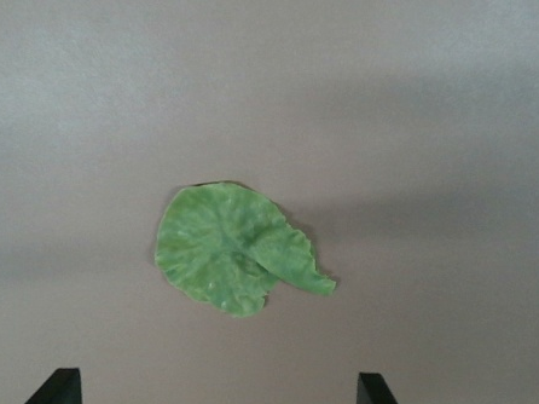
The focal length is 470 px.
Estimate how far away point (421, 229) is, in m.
0.381
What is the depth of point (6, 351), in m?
0.408
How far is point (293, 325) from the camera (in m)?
0.404
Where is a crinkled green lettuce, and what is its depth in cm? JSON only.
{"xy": [232, 249], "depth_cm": 38.0}
